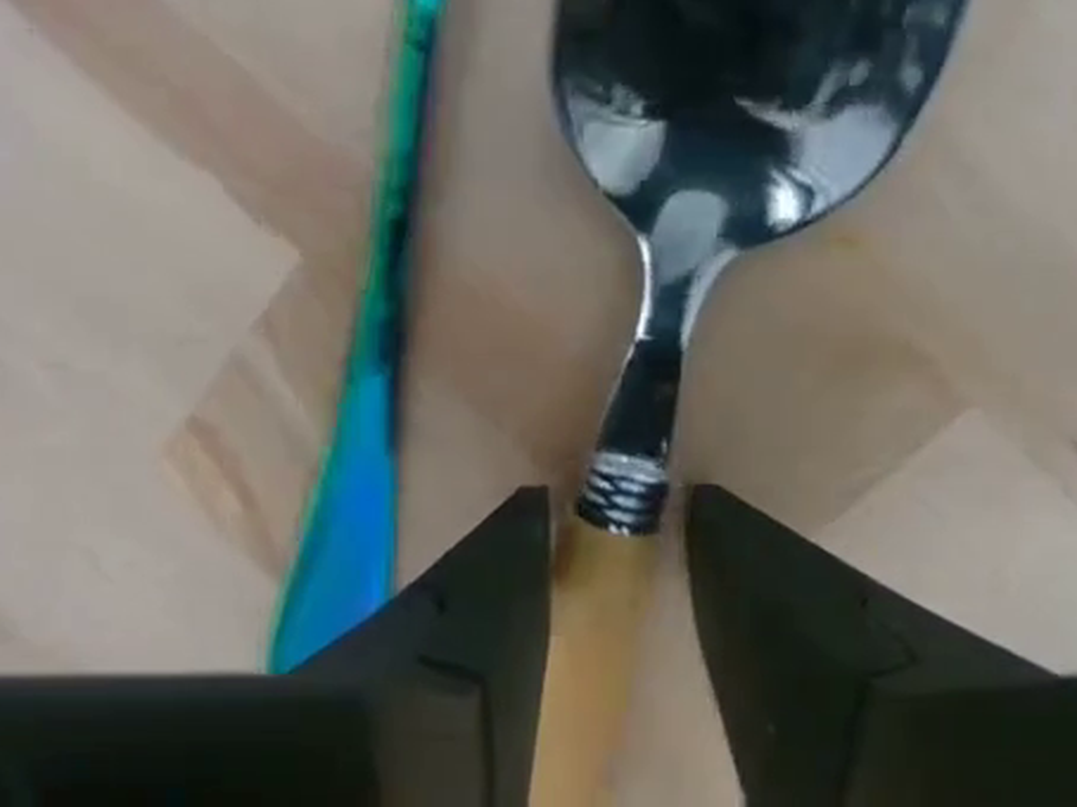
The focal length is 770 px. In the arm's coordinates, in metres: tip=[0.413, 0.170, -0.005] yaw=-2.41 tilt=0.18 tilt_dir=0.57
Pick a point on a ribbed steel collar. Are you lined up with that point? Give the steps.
Ribbed steel collar: at (622, 497)
Going straight down, the gripper lands at: (632, 513)
Error right in the picture ≈ -0.001 m
Error up in the picture ≈ 0.005 m
Picture right, in the arm's axes = (cos(yaw), sin(yaw)) = (cos(-2.41), sin(-2.41)) = (-0.744, -0.668)
Picture up, in the arm's axes = (-sin(yaw), cos(yaw)) = (0.668, -0.744)
Move = error right × picture right + error up × picture up = -0.001 × (-0.744, -0.668) + 0.005 × (0.668, -0.744) = (0.004, -0.003) m
Target = tip + move = (0.413, 0.170) + (0.004, -0.003) = (0.417, 0.167) m
Length of the move = √(0.004² + (-0.003)²) = 0.005 m
Lined up (within 0.02 m)? 0.005 < 0.02, so yes
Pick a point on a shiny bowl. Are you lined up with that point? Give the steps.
Shiny bowl: at (757, 72)
Going straight down, the gripper lands at: (632, 513)
Error right in the picture ≈ 0.013 m
Error up in the picture ≈ 0.058 m
Picture right, in the arm's axes = (cos(yaw), sin(yaw)) = (cos(-2.41), sin(-2.41)) = (-0.744, -0.668)
Picture up, in the arm's axes = (-sin(yaw), cos(yaw)) = (0.668, -0.744)
Move = error right × picture right + error up × picture up = 0.013 × (-0.744, -0.668) + 0.058 × (0.668, -0.744) = (0.029, -0.052) m
Target = tip + move = (0.413, 0.170) + (0.029, -0.052) = (0.442, 0.118) m
Length of the move = √(0.029² + (-0.052)²) = 0.060 m
Lined up (within 0.02 m)? 0.060 ≥ 0.02, so no
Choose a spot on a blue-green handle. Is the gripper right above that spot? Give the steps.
Blue-green handle: at (364, 404)
Going straight down, the gripper lands at: (632, 513)
Error right in the picture ≈ -0.038 m
Error up in the picture ≈ 0.014 m
Picture right, in the arm's axes = (cos(yaw), sin(yaw)) = (cos(-2.41), sin(-2.41)) = (-0.744, -0.668)
Picture up, in the arm's axes = (-sin(yaw), cos(yaw)) = (0.668, -0.744)
Move = error right × picture right + error up × picture up = -0.038 × (-0.744, -0.668) + 0.014 × (0.668, -0.744) = (0.038, 0.015) m
Target = tip + move = (0.413, 0.170) + (0.038, 0.015) = (0.451, 0.185) m
Length of the move = √(0.038² + 0.015²) = 0.041 m
Lined up (within 0.02 m)? 0.041 ≥ 0.02, so no
